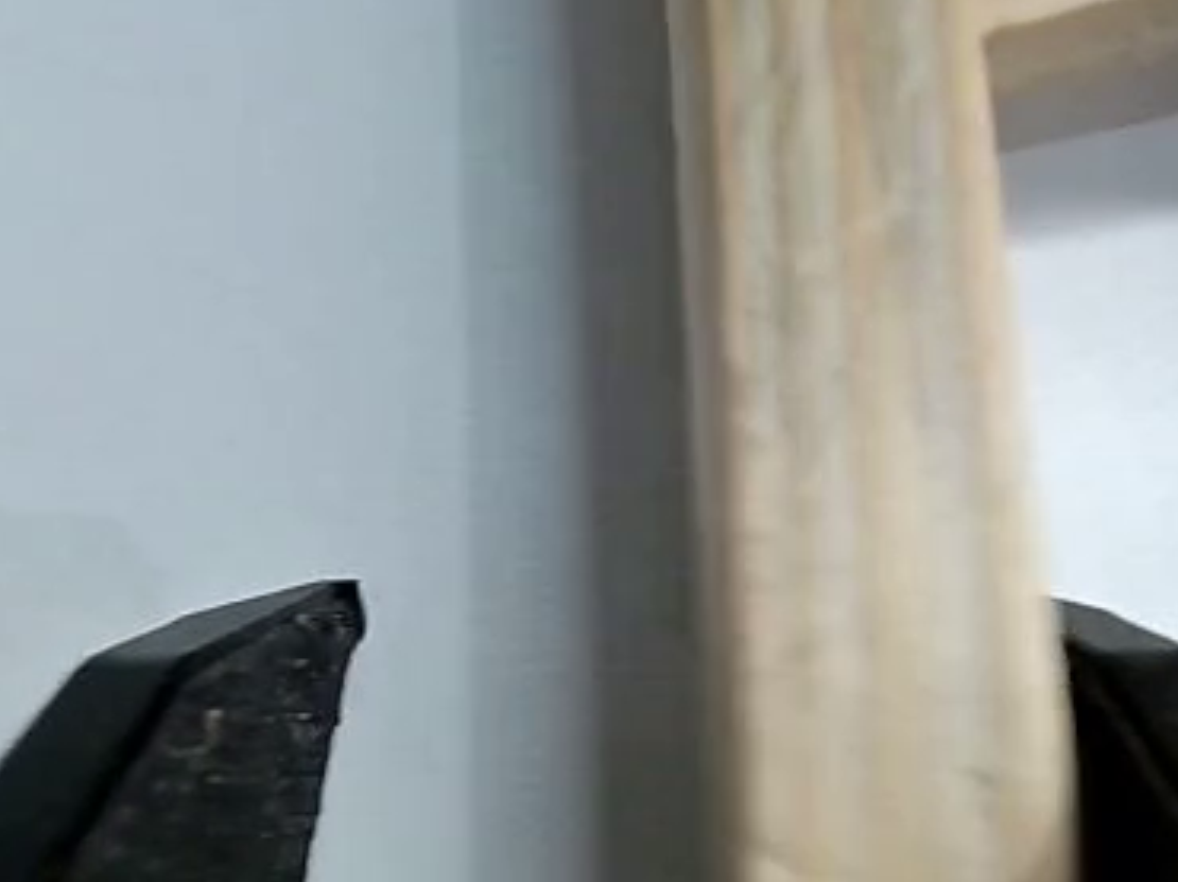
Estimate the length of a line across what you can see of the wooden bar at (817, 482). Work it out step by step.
True span ≈ 2.5 cm
Endpoints: (706, 488), (1024, 472)
Span in the image = √((1024 - 706)² + (488 - 472)²) = 318 px
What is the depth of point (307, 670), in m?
0.09
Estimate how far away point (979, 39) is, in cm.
8.0
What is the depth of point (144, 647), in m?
0.07
